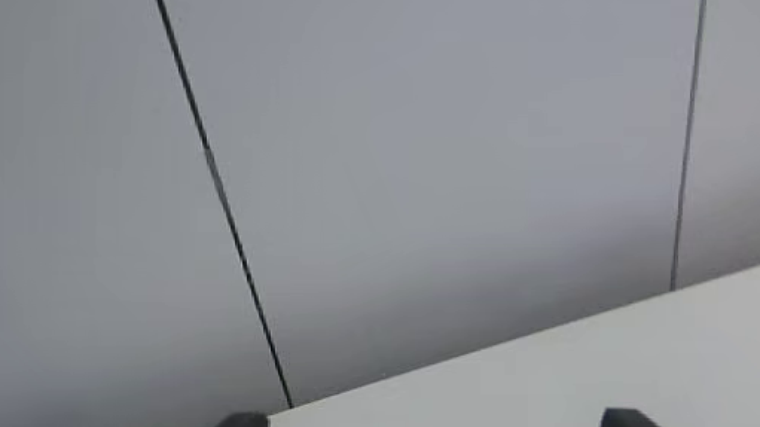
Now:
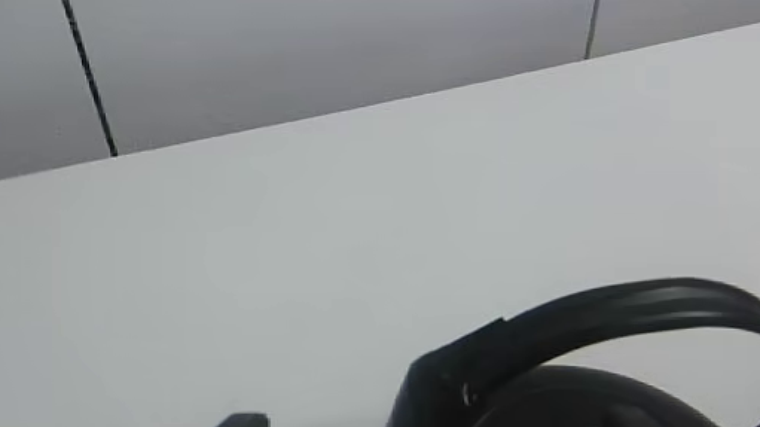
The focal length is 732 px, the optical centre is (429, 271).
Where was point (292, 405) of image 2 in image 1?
out of view
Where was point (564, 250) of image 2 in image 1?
out of view
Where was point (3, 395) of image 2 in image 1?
out of view
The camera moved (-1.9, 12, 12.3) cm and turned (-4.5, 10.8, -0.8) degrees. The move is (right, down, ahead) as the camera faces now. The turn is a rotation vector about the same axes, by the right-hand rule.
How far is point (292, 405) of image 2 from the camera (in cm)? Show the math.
In image 1: out of view, so can't triangulate
Depth by eye ~ 32.5 cm
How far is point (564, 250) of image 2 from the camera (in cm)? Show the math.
In image 1: out of view, so can't triangulate
Depth by eye ~ 39.9 cm
